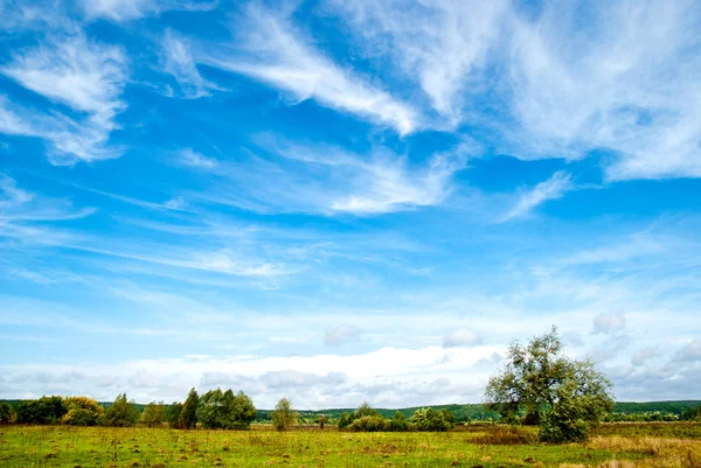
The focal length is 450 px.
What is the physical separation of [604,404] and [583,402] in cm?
747

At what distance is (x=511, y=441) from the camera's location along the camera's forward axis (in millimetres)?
42156

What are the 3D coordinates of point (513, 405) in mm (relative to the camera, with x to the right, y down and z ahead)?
(20644, 21754, 56469)

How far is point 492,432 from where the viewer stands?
162ft

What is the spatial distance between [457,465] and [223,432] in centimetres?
4559

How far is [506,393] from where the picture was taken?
56406 mm

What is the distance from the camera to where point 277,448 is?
36.3 metres

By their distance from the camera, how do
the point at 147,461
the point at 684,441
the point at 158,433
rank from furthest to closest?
the point at 158,433 → the point at 684,441 → the point at 147,461

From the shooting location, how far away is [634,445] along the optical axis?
107 feet

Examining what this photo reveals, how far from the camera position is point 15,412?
77.4m

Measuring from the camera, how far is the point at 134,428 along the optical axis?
6359 cm

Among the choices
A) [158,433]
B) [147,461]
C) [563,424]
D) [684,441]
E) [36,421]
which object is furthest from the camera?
[36,421]

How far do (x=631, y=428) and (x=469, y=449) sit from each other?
45191mm

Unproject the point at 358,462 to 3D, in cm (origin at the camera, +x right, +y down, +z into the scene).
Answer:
(47, 1413, 2752)

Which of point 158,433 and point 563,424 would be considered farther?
point 158,433

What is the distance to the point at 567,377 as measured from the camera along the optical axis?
169ft

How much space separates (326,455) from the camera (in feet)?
104

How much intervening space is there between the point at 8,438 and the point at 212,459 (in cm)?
2633

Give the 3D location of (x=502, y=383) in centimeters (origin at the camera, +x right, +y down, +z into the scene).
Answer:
(1924, 1887, 5625)

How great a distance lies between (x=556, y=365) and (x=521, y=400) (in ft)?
20.5

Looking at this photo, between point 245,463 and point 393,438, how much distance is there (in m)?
29.1

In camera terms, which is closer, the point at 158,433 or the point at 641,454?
the point at 641,454

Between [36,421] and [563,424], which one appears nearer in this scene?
[563,424]
